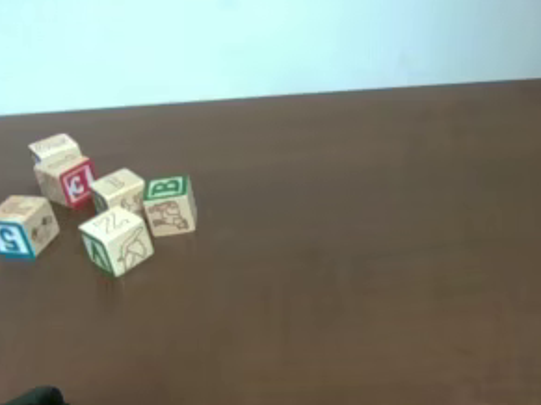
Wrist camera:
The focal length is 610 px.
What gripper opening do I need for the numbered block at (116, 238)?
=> 4.1 cm
